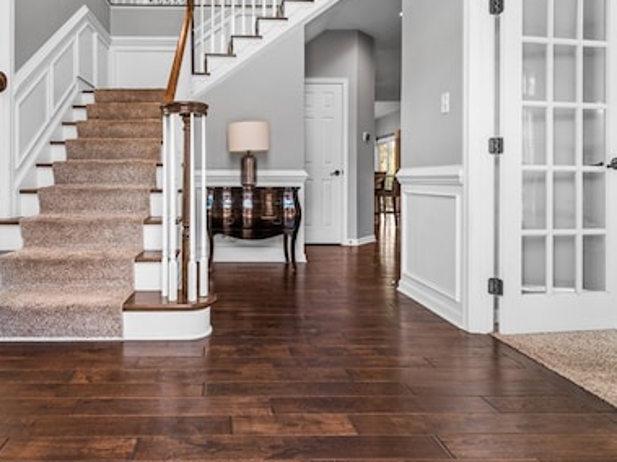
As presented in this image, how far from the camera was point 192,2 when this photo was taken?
16.1 feet

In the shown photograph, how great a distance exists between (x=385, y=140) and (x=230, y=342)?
13314 millimetres

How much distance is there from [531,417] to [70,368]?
1650 mm

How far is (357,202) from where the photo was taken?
6.65m

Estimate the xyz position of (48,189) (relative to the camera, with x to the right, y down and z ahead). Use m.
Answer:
(-1.70, -0.27, 3.29)

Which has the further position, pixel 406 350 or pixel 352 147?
pixel 352 147

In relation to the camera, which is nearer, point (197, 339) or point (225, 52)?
point (197, 339)

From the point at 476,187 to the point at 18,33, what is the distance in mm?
3039

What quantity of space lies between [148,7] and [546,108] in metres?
4.51

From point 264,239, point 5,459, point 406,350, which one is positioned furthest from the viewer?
point 264,239

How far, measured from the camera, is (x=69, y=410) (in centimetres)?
168

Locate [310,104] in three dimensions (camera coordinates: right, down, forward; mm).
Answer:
(3, -1543, 6509)

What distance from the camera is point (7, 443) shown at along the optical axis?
4.74 ft

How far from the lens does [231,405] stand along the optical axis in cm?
179

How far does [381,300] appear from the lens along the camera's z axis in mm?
3518

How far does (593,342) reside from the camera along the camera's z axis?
2.74 metres

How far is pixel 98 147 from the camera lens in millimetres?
3846

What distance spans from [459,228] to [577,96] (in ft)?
2.91

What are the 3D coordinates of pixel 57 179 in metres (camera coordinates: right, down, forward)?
(-1.82, -0.37, 3.65)

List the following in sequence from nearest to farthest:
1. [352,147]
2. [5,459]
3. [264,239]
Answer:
[5,459]
[264,239]
[352,147]

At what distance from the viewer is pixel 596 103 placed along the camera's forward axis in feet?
9.69

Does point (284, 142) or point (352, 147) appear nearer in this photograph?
point (284, 142)

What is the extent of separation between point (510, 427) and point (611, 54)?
210 cm
